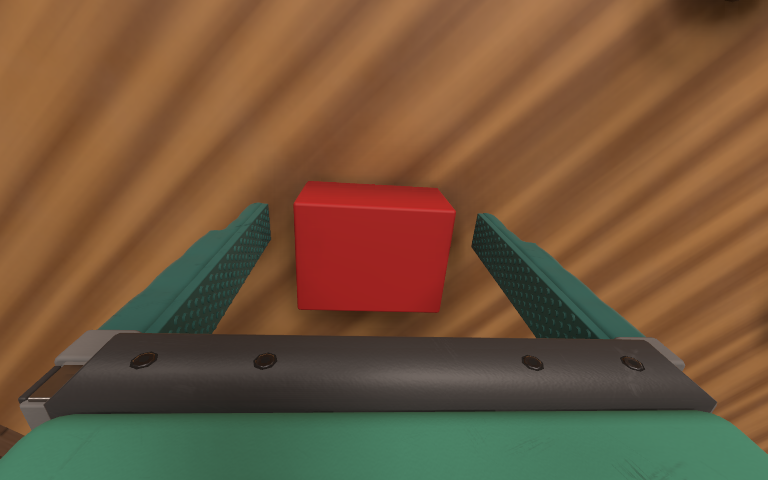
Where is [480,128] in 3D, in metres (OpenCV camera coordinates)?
(0.063, -0.073, 0.214)

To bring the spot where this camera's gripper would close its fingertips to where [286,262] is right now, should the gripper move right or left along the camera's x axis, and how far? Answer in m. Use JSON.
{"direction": "left", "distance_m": 0.067}

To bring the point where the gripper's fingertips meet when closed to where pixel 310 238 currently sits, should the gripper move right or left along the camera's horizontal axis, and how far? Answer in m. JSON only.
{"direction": "left", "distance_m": 0.035}

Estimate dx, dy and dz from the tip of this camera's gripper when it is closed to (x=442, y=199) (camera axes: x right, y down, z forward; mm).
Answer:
(42, -16, -7)

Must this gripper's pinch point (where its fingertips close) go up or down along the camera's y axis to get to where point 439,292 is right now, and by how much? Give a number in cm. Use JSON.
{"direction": "down", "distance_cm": 4.1}

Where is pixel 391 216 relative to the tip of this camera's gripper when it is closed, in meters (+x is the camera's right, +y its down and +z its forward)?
(0.010, -0.004, -0.026)

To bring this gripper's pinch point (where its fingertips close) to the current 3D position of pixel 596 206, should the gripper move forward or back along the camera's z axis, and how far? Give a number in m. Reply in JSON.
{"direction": "forward", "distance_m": 0.034}

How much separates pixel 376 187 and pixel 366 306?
0.077 meters

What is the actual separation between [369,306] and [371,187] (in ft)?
0.251

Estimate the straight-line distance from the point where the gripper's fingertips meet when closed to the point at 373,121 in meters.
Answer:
0.066

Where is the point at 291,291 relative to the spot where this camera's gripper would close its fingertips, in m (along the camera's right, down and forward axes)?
(-0.066, 0.049, 0.047)

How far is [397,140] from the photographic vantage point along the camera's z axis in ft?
0.702

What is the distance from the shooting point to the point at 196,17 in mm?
181

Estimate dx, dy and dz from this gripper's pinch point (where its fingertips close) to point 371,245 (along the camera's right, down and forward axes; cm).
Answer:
(-0.1, 1.2, -2.0)

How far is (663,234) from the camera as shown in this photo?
10.03 inches

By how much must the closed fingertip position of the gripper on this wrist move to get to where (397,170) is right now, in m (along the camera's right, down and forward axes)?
(0.015, -0.038, 0.014)

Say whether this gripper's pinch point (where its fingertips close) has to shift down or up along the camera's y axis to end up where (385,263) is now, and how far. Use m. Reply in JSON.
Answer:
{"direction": "down", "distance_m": 0.023}

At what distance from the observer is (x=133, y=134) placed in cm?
20.3

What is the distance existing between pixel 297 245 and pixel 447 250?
0.283ft

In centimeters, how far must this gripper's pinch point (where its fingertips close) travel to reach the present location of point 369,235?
2.3
